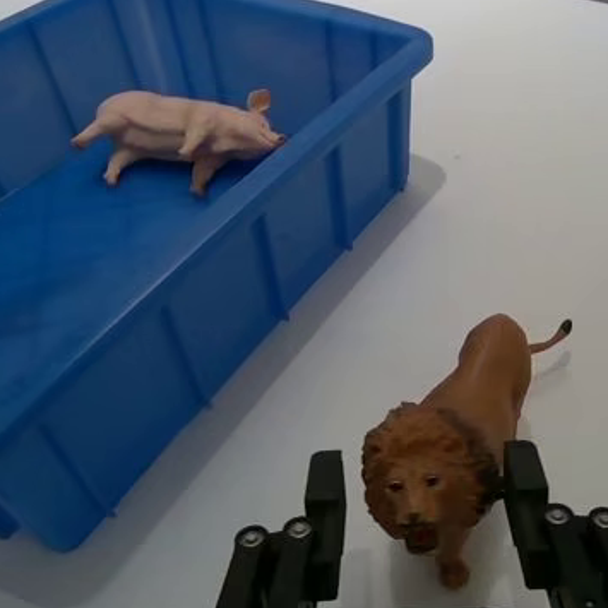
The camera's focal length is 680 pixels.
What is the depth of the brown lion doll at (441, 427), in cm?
17.3
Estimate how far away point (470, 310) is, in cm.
27.1
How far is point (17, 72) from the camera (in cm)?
30.1
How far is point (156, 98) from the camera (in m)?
0.326
